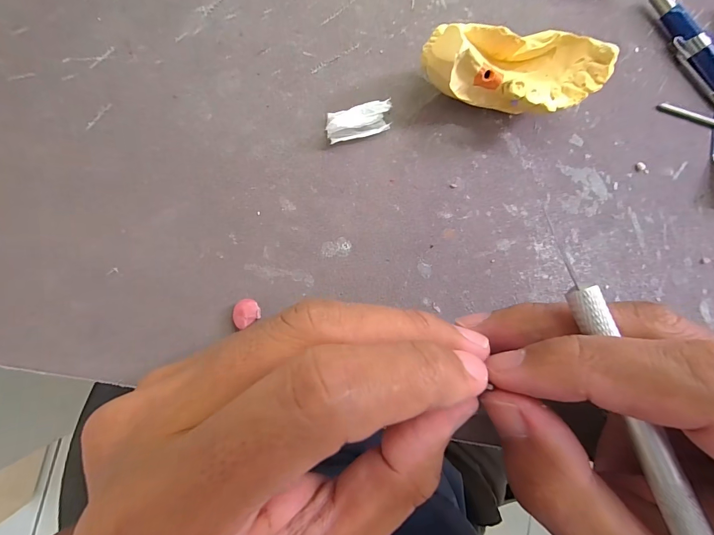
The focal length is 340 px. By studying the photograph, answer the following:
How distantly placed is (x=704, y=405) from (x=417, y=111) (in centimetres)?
13.0

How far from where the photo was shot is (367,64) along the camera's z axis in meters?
0.147

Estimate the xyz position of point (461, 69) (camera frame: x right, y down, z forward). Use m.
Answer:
(0.038, -0.072, 0.125)

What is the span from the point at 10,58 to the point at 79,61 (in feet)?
0.082

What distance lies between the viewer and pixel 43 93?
5.19 inches

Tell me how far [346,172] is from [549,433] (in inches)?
4.37

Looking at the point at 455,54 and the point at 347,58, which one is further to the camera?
the point at 347,58

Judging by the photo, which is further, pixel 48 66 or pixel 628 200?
pixel 628 200

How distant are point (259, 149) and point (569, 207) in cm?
13.4

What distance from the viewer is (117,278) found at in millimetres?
129

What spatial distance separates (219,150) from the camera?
0.450 feet

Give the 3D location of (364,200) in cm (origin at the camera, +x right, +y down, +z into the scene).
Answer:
(0.3, -2.8, 14.2)

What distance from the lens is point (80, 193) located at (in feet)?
0.425

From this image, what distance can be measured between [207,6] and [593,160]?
0.177 m

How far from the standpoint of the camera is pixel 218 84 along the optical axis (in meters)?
0.140

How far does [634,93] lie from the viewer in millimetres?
158

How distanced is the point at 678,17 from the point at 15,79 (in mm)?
279

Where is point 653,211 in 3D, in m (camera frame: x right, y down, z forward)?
(0.132, -0.025, 0.153)

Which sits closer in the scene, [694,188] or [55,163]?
[55,163]

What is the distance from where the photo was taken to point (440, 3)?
0.499ft

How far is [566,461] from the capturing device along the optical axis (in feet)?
0.276
